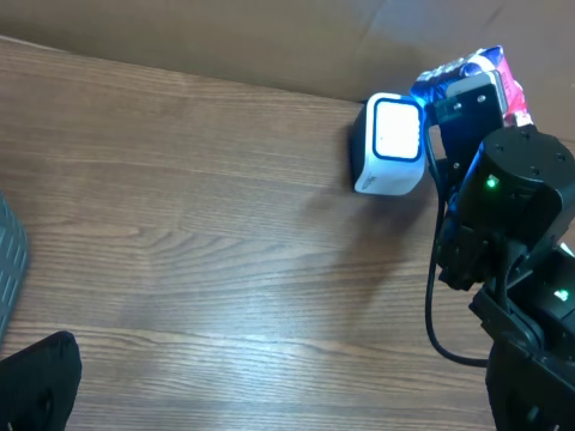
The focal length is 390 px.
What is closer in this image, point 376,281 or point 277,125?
point 376,281

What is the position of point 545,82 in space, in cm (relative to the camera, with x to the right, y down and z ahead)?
(38.6, -20.0, 58.7)

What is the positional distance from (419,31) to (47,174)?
515mm

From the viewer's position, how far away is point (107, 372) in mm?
416

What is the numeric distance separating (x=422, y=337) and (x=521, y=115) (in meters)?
0.294

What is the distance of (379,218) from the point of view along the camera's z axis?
1.857 feet

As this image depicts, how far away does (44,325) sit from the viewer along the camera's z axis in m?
0.419

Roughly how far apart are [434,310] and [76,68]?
60.7cm

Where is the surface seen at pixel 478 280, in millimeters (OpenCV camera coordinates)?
(155, 53, 318)

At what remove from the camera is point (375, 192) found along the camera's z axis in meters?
0.571

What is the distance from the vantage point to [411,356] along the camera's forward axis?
0.501 m

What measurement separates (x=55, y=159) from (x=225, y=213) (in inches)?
9.00

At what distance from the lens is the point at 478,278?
316mm

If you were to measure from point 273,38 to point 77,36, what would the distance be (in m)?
0.275

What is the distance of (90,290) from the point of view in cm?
44.3

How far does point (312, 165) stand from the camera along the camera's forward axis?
57.4 centimetres

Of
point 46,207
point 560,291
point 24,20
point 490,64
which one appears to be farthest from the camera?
point 24,20

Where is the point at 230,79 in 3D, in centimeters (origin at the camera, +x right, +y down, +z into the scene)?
(-8.9, -21.1, 60.2)

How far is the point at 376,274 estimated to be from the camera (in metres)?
0.532

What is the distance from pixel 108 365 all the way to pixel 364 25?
51.7 cm

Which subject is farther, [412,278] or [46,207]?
[412,278]

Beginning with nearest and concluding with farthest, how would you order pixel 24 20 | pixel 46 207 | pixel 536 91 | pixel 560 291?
1. pixel 560 291
2. pixel 46 207
3. pixel 24 20
4. pixel 536 91
